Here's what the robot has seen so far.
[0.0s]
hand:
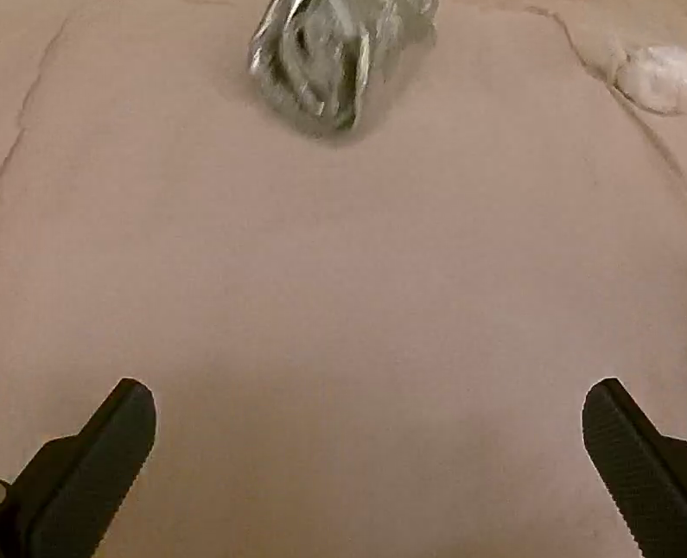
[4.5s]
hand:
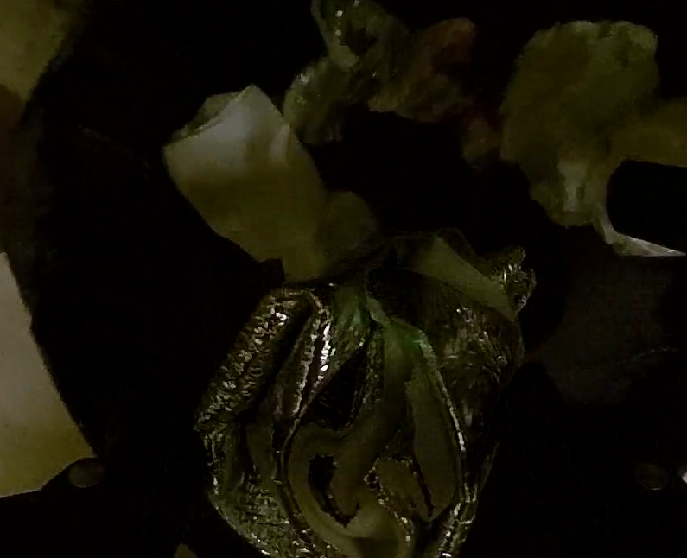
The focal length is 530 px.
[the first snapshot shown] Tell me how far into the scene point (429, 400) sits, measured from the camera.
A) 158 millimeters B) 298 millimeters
A
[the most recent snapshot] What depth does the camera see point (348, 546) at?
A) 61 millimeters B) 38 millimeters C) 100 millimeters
C
